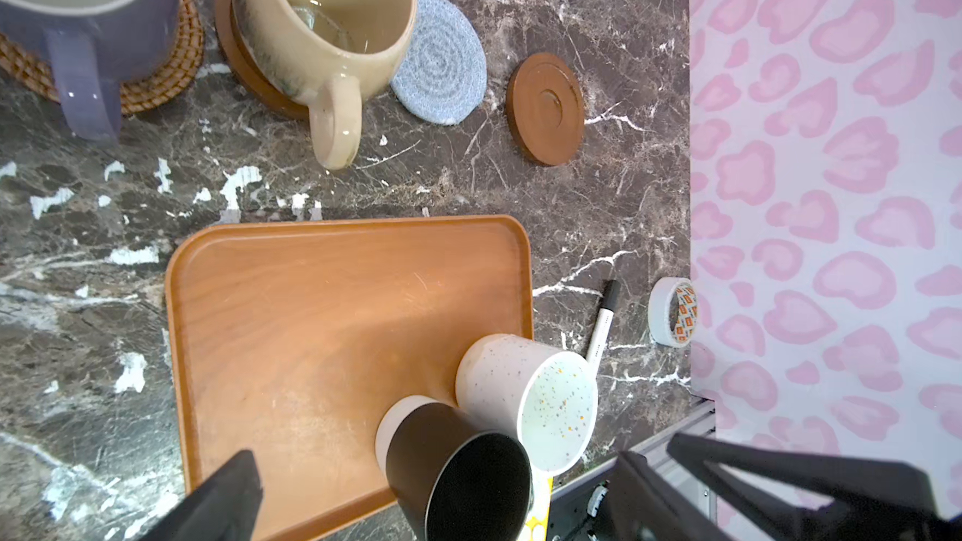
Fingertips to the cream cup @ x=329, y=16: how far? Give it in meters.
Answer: 0.292
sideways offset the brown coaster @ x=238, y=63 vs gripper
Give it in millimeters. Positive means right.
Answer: -125
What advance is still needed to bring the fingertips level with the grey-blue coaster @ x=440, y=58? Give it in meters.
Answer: 0.307
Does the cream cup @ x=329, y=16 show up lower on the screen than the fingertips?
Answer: No
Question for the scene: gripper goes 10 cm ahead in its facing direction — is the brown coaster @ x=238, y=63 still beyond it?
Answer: Yes
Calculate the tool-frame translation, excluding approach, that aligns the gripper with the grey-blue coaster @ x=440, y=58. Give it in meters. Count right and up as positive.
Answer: [0.012, 0.094]
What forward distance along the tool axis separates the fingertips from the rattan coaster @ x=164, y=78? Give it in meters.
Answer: 0.194
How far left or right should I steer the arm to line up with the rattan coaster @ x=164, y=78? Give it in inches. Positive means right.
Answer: -6.4
